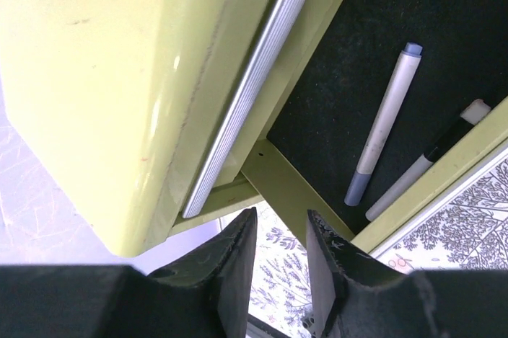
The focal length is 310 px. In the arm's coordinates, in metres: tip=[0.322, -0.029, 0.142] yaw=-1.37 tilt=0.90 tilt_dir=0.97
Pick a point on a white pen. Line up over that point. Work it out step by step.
White pen: pixel (410, 57)
Going straight down, the gripper lands at: (383, 170)
Offset right in the image ≈ 0.019 m
Offset up in the image ≈ 0.078 m
Image right, in the arm's axes = (cos(yaw), sin(yaw)) = (cos(-1.37), sin(-1.37)) = (0.199, -0.980)
Image up, in the arm's axes = (-sin(yaw), cos(yaw)) = (0.980, 0.199)
Move = offset right * image right + offset up * image up = 0.019 * (0.199, -0.980) + 0.078 * (0.980, 0.199) = (0.080, -0.003) m
Target = tip + move = (0.322, -0.029) + (0.080, -0.003) = (0.402, -0.032) m
Length of the move = sqrt(0.080^2 + (-0.003)^2) = 0.080 m
Lined up already (within 0.02 m)? 0.080 >= 0.02, so no
